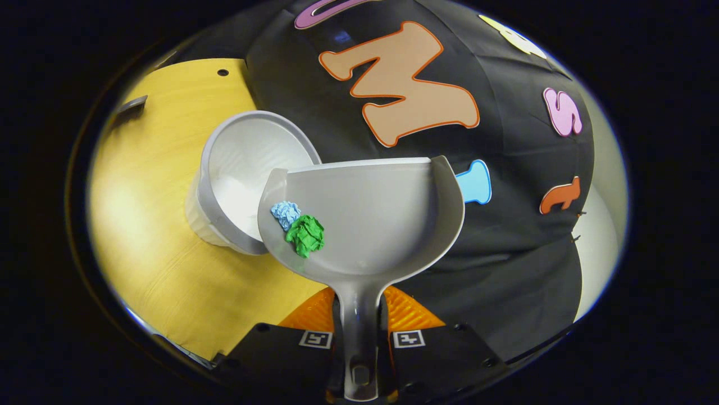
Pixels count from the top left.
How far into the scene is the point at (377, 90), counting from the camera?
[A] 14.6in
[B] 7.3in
A

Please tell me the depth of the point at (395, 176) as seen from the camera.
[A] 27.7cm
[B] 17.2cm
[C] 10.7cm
B

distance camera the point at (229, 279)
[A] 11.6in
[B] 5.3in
A

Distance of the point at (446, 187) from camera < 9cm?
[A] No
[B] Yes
A

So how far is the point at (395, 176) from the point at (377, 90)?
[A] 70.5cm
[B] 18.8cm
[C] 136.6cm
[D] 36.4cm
D

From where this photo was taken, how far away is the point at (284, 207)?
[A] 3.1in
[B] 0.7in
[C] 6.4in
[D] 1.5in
C

